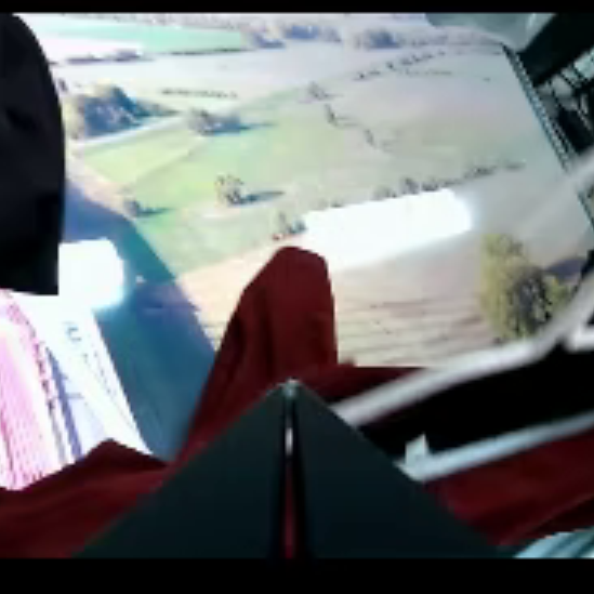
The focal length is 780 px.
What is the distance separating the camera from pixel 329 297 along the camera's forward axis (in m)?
0.77

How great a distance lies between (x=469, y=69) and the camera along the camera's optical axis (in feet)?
3.80

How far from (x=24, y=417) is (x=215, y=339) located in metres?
0.19

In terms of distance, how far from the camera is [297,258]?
784mm

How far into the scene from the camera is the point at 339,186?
2.927ft

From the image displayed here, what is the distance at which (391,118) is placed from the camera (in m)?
1.00

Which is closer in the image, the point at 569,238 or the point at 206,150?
the point at 206,150

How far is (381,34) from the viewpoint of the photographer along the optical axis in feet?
3.48

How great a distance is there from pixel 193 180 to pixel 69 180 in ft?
0.43

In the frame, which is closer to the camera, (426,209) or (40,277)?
(40,277)

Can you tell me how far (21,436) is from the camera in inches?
22.58

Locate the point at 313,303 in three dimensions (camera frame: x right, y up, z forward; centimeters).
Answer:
(1.5, -0.6, 75.0)

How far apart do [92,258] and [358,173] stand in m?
0.37

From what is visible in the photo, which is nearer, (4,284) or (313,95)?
(4,284)

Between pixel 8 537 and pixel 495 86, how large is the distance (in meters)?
0.98

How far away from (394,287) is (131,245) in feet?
1.05

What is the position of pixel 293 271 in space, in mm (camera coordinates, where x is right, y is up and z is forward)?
(-3, 26, 766)

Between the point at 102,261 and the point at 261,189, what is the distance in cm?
21.2

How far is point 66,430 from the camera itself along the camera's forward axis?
59.6cm

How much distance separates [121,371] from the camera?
64.3cm

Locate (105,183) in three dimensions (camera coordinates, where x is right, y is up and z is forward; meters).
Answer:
(-0.175, 0.104, 0.705)
